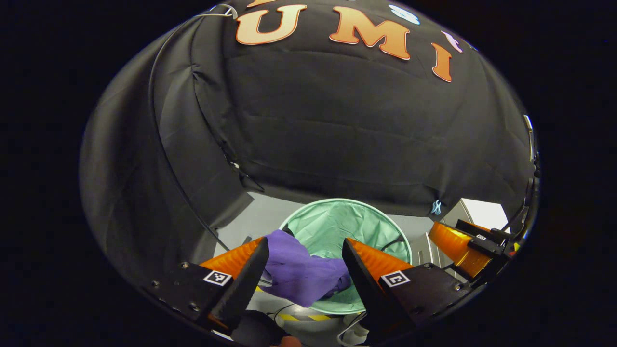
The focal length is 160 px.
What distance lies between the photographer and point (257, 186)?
1003mm

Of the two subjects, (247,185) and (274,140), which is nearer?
(274,140)

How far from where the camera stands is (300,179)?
88.9cm

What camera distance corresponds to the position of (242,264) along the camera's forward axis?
9.5 cm

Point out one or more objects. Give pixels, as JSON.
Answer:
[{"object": "purple garment", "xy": [301, 272]}, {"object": "green hamper", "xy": [337, 224]}]

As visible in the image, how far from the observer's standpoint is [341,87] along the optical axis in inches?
19.47

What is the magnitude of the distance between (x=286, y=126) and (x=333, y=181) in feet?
1.409

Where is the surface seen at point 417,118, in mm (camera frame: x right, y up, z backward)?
(492, 295, -522)

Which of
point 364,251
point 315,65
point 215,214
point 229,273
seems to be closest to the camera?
point 229,273

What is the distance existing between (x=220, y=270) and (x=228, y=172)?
2.884ft

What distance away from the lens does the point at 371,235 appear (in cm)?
49.1

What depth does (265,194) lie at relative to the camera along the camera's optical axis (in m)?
1.056

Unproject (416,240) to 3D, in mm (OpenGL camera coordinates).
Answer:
(514, -346, -541)

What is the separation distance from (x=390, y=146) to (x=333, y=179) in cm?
36.8

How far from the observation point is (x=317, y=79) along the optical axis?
48.2cm

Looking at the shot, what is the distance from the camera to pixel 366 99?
51.5 cm

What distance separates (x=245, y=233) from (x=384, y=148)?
0.952m

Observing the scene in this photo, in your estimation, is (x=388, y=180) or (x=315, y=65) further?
(x=388, y=180)
